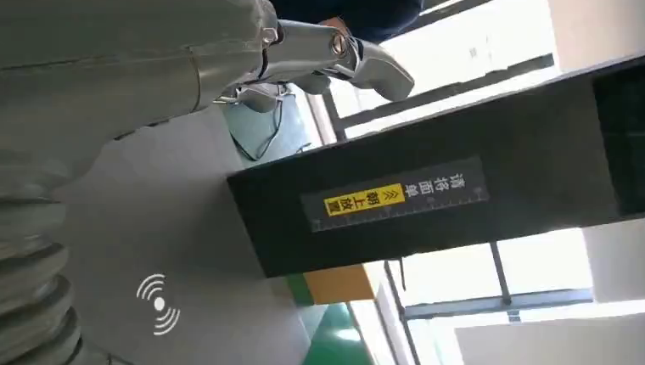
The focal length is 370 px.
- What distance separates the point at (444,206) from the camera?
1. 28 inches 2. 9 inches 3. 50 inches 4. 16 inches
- 4. 16 inches
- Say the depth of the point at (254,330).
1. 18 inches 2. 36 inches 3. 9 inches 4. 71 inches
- 1. 18 inches
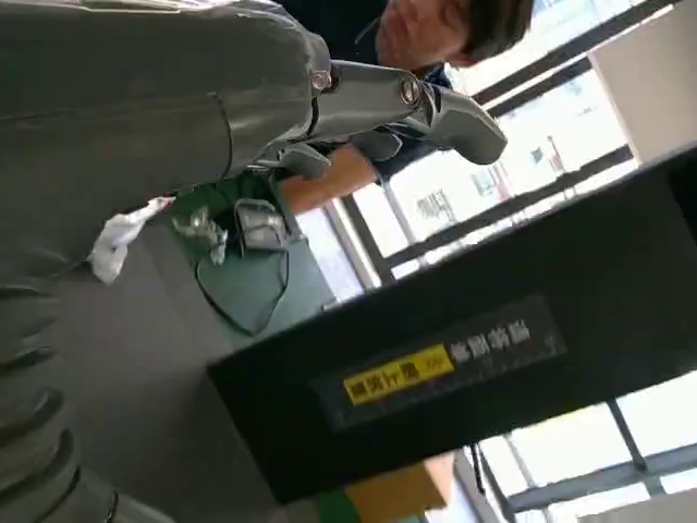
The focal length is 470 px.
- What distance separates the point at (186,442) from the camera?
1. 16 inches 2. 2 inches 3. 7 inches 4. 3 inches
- 1. 16 inches
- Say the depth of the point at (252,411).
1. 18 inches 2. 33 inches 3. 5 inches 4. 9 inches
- 1. 18 inches
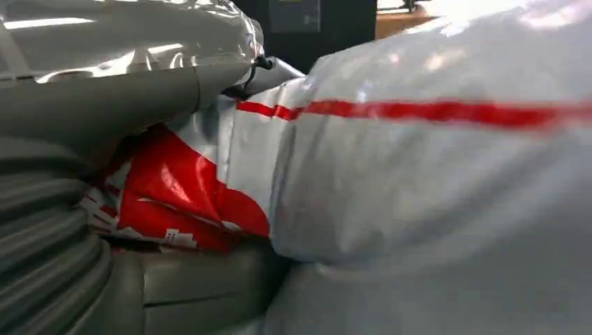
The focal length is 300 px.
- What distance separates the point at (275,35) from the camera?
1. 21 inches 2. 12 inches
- 2. 12 inches
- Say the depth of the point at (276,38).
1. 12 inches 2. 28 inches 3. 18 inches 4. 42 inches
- 1. 12 inches
